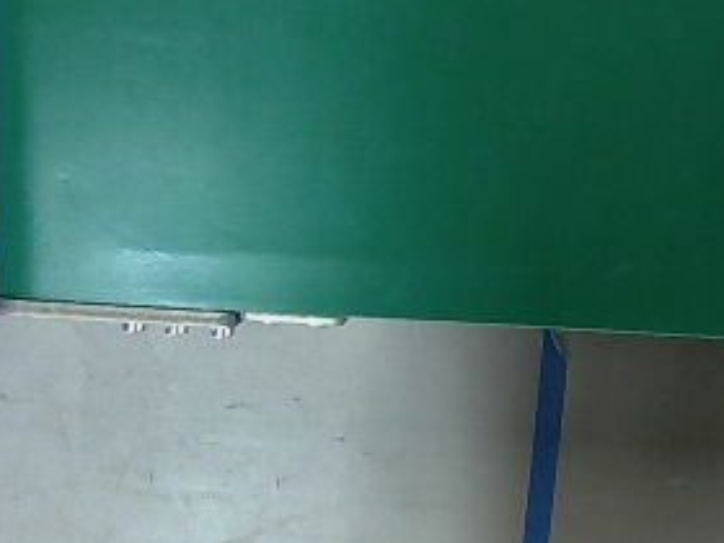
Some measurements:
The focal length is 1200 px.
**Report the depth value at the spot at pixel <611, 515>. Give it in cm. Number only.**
45.3

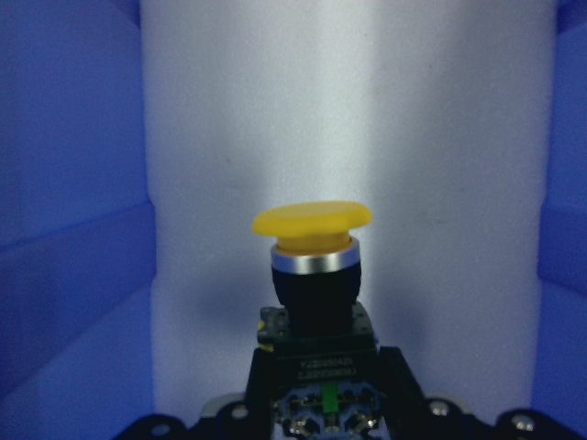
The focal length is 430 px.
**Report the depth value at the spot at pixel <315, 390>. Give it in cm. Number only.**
13.7

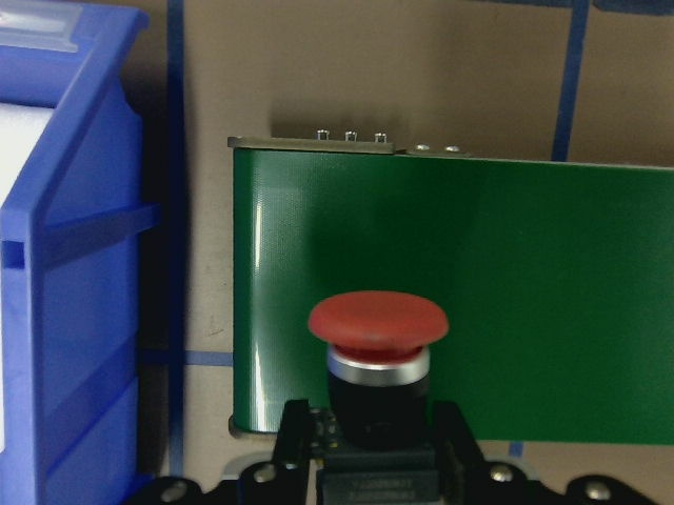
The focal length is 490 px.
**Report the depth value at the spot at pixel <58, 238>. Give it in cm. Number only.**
19.4

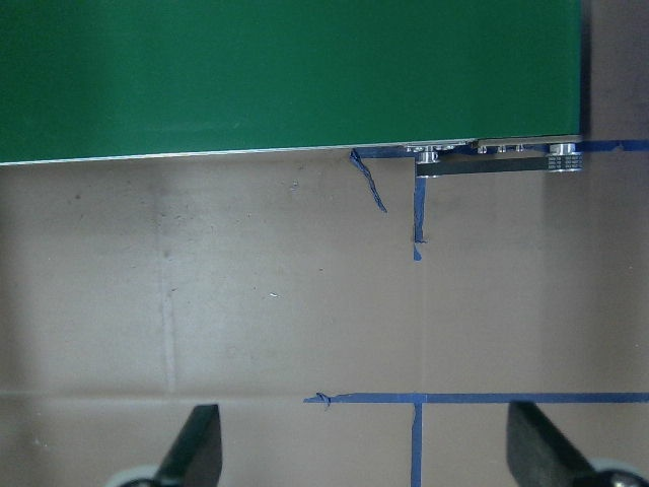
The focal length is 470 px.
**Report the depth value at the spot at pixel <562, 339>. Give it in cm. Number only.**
45.0

